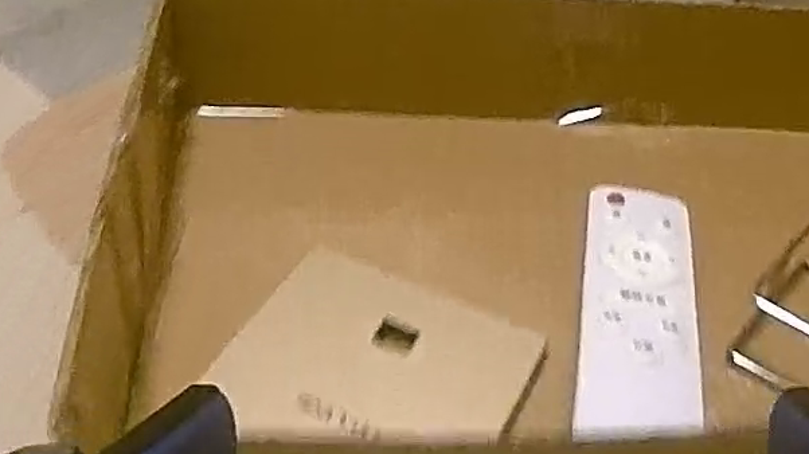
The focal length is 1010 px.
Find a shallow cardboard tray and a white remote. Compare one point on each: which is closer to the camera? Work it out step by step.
Shallow cardboard tray: pixel (393, 128), depth ≈ 40.9 cm
White remote: pixel (639, 359), depth ≈ 30.9 cm
Comparison: 30.9 < 40.9
Answer: white remote
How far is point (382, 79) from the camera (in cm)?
40.3
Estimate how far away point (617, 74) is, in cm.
41.9
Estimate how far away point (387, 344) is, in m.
0.305
